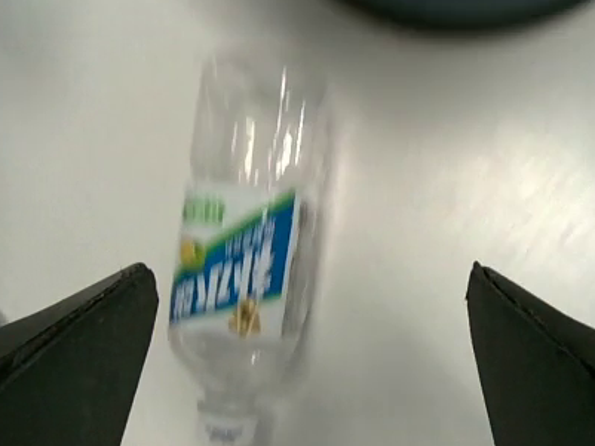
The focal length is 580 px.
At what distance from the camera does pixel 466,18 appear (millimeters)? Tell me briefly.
The camera sees pixel 466,18 at a depth of 288mm.
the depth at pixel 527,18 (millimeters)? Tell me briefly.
The range from the camera to pixel 527,18 is 291mm.
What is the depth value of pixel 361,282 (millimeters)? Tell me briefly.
The camera is separated from pixel 361,282 by 321mm.
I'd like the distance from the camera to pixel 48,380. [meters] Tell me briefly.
Pixel 48,380 is at a depth of 0.098m.
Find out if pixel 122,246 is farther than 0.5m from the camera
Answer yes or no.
No
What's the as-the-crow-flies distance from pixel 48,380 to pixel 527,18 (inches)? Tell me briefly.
Straight-line distance, pixel 48,380 to pixel 527,18: 11.1in.
